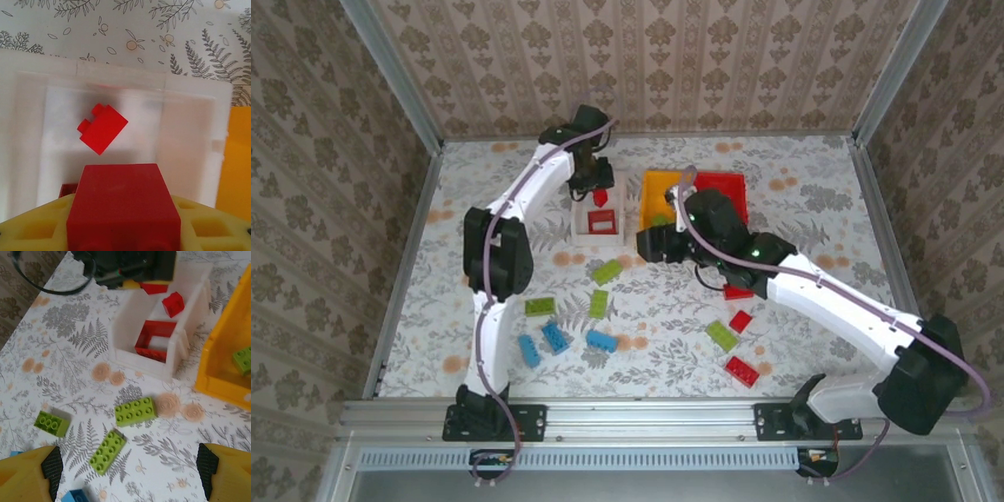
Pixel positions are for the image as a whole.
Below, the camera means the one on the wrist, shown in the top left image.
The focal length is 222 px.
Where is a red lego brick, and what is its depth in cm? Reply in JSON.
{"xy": [123, 207], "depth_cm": 7.1}
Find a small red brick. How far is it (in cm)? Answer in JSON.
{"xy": [102, 128], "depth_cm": 15.3}
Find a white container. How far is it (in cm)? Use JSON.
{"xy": [4, 159], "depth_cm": 10.5}
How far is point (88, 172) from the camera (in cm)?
9.5
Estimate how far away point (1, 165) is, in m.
0.105
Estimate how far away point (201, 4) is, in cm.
19.2
